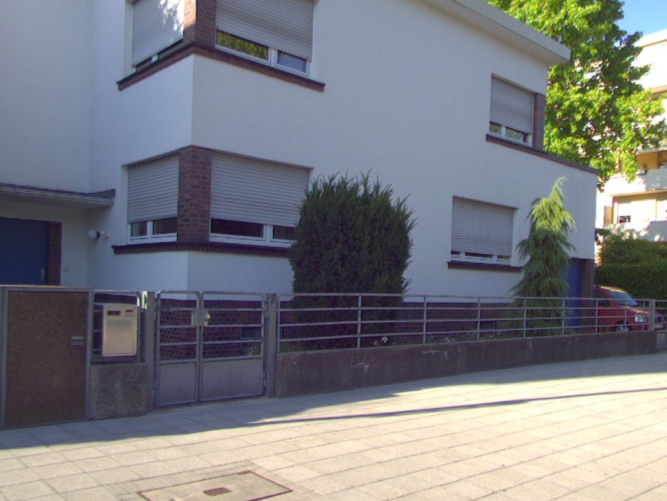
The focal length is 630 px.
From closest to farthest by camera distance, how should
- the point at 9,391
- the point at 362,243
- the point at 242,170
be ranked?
1. the point at 9,391
2. the point at 362,243
3. the point at 242,170

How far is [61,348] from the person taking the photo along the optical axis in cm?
571

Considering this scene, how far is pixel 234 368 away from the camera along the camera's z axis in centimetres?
719

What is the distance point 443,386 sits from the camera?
8539 mm

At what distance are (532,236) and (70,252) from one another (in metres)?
10.2

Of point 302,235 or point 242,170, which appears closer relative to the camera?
point 302,235

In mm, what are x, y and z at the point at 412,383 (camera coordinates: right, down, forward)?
(1070, 1766, 8698)

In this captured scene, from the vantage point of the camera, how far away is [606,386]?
365 inches

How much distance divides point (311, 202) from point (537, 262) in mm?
7034

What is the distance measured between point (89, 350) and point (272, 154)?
6131mm

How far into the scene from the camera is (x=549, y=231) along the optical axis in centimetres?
1477

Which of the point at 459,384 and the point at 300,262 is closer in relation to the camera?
the point at 459,384

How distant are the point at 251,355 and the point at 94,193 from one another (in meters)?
7.24

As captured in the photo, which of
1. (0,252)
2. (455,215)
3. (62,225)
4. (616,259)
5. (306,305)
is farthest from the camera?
(616,259)

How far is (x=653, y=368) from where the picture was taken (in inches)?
456

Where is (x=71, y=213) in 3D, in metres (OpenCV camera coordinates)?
(-5.52, -0.76, 13.03)

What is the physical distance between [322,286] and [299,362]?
5.84ft

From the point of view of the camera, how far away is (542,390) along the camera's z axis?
870 centimetres

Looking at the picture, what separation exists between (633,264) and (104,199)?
733 inches

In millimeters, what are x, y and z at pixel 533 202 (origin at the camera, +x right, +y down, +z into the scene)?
(5270, -1197, 17317)

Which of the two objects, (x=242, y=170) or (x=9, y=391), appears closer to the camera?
(x=9, y=391)

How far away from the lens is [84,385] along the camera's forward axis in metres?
5.85

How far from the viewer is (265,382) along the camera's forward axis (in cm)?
752
